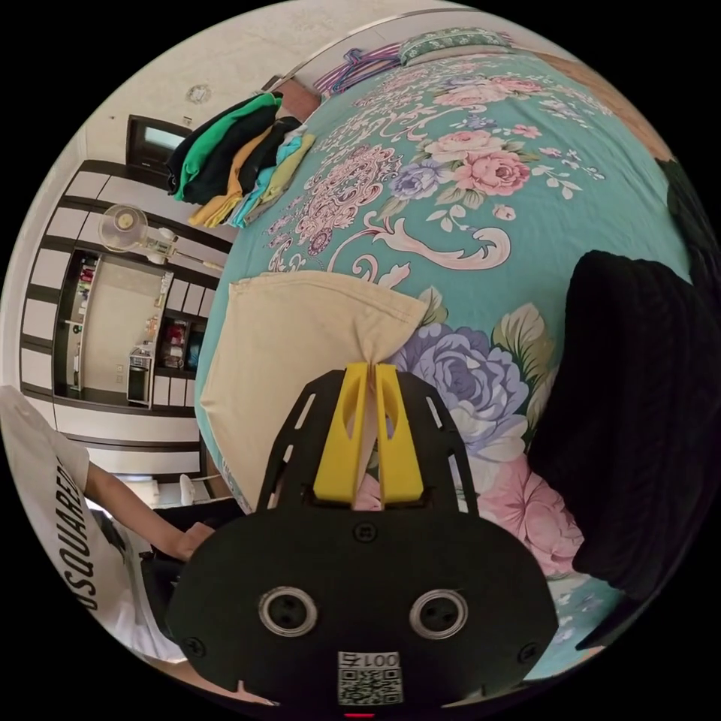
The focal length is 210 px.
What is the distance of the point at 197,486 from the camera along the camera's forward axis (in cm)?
222.6

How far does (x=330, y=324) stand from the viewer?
0.789 ft

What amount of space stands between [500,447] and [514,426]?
18 mm

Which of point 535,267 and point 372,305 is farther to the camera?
point 372,305

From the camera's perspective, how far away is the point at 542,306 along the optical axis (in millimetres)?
120

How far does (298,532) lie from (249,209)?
0.862 metres

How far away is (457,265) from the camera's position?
16.5cm

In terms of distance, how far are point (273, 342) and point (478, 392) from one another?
291 millimetres

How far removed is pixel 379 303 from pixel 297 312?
5.33 inches

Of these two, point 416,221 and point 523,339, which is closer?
point 523,339

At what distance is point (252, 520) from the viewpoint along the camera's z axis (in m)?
0.045

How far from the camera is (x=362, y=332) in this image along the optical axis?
208 mm

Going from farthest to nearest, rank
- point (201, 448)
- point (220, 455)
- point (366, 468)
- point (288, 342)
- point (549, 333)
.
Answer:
point (201, 448) > point (220, 455) > point (288, 342) > point (366, 468) > point (549, 333)

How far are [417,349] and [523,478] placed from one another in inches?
5.30

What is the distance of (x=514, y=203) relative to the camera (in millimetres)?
131

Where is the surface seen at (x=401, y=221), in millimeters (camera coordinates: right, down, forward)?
(45, -168, 207)

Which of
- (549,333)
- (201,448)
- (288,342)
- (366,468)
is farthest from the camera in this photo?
(201,448)

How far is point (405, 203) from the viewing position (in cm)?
20.5

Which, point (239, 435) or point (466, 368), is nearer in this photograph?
point (466, 368)

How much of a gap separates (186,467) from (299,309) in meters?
3.571

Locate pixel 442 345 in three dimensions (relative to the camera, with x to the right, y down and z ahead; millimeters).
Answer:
(66, -18, 166)

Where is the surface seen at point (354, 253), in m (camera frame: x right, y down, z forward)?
(-0.010, -0.142, 0.242)

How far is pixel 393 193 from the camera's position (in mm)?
219
